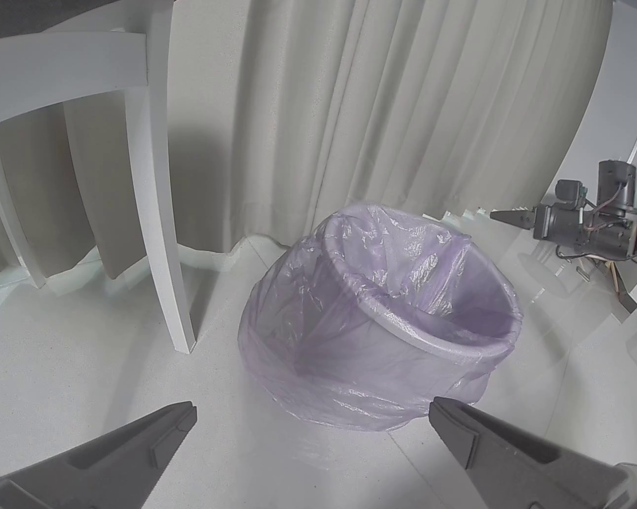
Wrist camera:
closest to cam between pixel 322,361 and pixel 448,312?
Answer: pixel 322,361
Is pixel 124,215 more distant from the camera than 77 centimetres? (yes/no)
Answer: no
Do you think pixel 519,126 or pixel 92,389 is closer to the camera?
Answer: pixel 92,389
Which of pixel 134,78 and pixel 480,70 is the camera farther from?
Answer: pixel 480,70
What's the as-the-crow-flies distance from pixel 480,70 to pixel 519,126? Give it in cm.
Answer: about 64.4 centimetres
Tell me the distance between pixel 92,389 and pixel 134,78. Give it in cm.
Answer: about 39.7 centimetres
